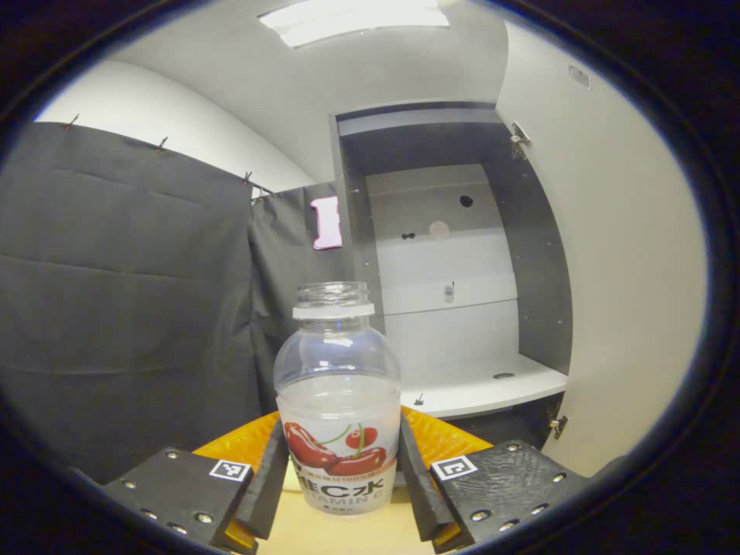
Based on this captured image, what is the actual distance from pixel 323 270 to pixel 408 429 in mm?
1035

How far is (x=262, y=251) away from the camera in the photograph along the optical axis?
1.098m

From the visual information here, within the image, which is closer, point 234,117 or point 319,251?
point 319,251

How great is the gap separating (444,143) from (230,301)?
1031 mm

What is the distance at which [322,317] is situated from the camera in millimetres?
102

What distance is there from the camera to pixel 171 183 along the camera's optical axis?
764 millimetres

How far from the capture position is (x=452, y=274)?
0.615 metres

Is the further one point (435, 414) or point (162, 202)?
point (162, 202)

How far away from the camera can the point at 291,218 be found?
1218 millimetres

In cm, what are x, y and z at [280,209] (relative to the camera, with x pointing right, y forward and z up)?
(-48.2, 124.3, 43.1)

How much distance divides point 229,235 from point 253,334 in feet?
1.837

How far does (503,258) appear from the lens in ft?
1.932

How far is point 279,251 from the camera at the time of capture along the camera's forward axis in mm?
1128

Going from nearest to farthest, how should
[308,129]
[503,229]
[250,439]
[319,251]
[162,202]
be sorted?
[250,439]
[503,229]
[162,202]
[319,251]
[308,129]

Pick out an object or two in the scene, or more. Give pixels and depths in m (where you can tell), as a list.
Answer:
- open door (612,293)
- cabinet (450,254): 0.621 m

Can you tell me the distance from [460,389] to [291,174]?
9.277ft

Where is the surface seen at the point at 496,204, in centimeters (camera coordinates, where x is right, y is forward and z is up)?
(36.3, 60.4, 22.9)

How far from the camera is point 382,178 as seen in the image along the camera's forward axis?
2.251 feet
